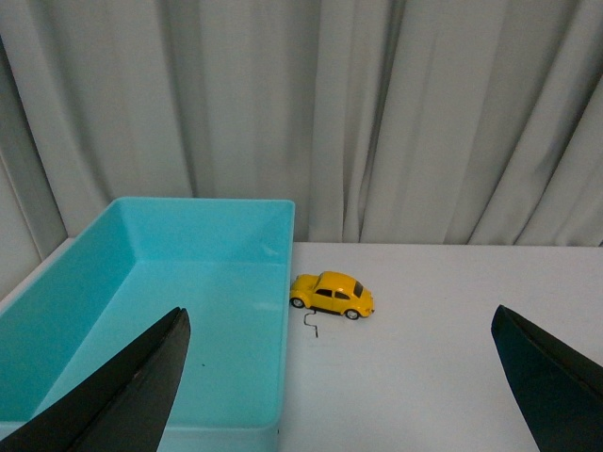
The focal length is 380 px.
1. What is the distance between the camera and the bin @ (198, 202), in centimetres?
I'd estimate 50.7 cm.
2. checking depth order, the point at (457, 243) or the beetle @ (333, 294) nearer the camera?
The beetle @ (333, 294), I think.
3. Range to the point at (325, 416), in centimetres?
About 35.6 cm.
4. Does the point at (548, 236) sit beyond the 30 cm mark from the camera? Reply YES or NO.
YES
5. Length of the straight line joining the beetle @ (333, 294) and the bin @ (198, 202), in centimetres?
Around 21.7 cm.
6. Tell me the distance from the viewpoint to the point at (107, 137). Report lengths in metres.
It's about 0.514 m away.
